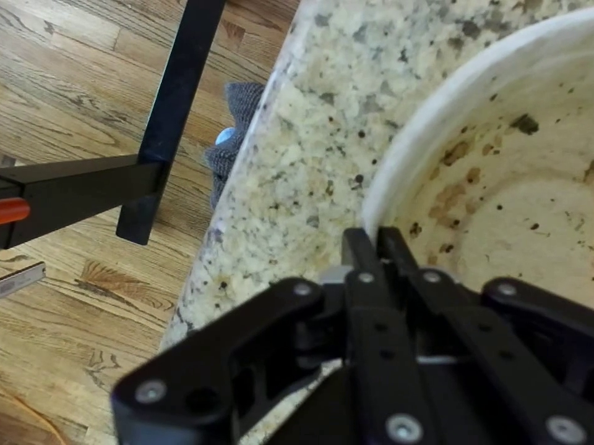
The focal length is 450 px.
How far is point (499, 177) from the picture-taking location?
0.219 metres

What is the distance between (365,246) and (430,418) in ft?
0.269

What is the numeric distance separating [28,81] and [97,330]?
679 millimetres

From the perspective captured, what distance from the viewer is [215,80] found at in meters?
1.145

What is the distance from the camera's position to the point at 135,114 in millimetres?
1152

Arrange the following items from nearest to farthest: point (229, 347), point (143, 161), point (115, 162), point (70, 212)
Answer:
1. point (229, 347)
2. point (70, 212)
3. point (115, 162)
4. point (143, 161)

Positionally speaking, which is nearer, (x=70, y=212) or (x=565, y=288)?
(x=565, y=288)

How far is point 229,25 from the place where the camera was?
112.7cm

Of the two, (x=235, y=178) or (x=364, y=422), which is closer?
(x=364, y=422)

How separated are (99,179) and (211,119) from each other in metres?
0.492

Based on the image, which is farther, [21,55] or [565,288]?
[21,55]

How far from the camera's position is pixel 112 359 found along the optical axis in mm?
1272

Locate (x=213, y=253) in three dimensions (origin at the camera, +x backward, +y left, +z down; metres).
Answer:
(-0.242, 0.044, 0.016)

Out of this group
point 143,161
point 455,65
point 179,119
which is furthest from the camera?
point 179,119

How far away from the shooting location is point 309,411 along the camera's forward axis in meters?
0.083

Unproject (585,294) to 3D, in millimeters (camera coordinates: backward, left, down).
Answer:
(-231, -146, 37)

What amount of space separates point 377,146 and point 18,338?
137.0cm

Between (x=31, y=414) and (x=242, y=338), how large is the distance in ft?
4.977

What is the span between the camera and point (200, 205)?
1.196m

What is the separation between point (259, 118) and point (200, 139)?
97.5 cm

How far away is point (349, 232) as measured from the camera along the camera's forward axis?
0.534 ft

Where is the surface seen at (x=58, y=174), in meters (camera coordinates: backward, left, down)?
(-0.594, 0.314, -0.063)

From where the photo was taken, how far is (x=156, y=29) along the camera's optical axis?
43.79 inches
